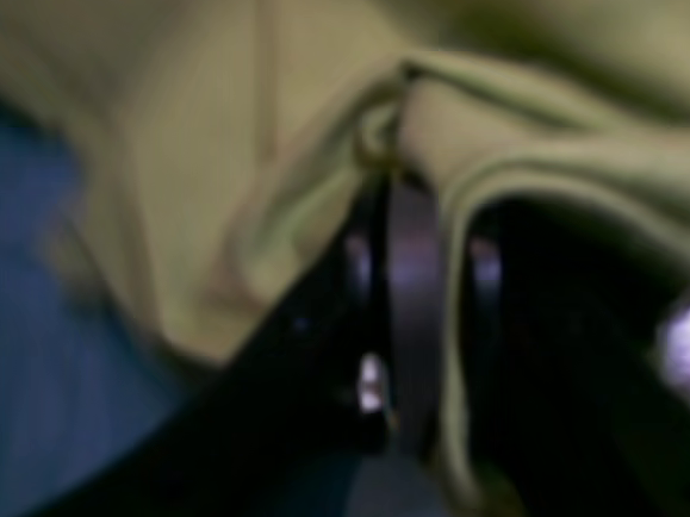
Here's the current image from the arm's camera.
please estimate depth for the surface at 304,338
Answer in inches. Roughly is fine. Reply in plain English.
The z-distance from the camera to the surface at 304,338 is 3 in.
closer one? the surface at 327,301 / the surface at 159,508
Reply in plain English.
From the camera's viewpoint, the closer of the surface at 327,301 and the surface at 159,508 is the surface at 159,508.
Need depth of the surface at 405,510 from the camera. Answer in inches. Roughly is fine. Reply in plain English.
Looking through the camera, the surface at 405,510 is about 8 in away.
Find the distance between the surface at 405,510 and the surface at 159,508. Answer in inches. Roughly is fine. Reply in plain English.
Between the surface at 405,510 and the surface at 159,508, the distance is 6 in.
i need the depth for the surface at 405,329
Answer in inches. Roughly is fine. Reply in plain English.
Along the camera's viewing axis, the surface at 405,329 is 4 in out.
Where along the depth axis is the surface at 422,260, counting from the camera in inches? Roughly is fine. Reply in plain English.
Seen from the camera, the surface at 422,260 lies at a depth of 4 in.
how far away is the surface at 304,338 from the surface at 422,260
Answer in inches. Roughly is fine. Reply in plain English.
The distance of the surface at 422,260 from the surface at 304,338 is about 1 in.
